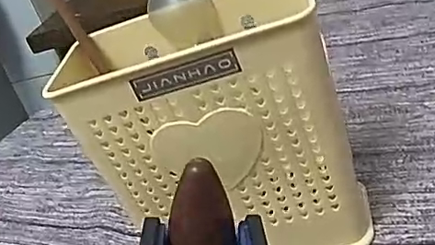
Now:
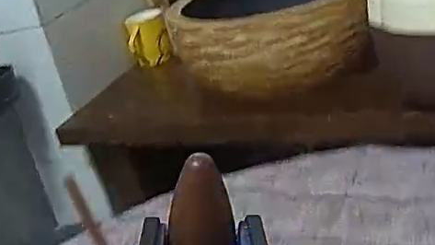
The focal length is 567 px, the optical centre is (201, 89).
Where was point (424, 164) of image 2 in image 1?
out of view
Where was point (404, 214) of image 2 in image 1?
[360, 18]
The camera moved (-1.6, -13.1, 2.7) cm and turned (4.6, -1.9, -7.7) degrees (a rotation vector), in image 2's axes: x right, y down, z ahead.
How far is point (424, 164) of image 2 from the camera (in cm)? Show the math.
Same point in image 1: out of view, so can't triangulate
Depth by eye: about 61.1 cm
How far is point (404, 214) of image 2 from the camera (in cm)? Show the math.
Same point in image 1: (360, 18)
Lens distortion: too large to triangulate
Depth by eye: about 54.3 cm
